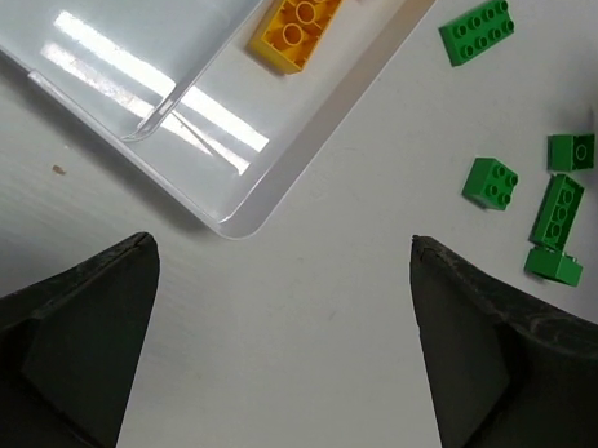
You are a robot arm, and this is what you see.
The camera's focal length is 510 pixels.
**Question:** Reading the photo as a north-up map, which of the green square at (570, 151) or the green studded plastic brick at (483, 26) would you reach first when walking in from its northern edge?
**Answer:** the green studded plastic brick

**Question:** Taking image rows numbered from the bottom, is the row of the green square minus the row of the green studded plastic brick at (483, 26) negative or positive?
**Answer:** negative

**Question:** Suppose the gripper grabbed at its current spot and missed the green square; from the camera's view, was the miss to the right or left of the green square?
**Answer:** left

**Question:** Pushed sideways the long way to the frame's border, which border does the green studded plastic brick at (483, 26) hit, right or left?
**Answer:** left

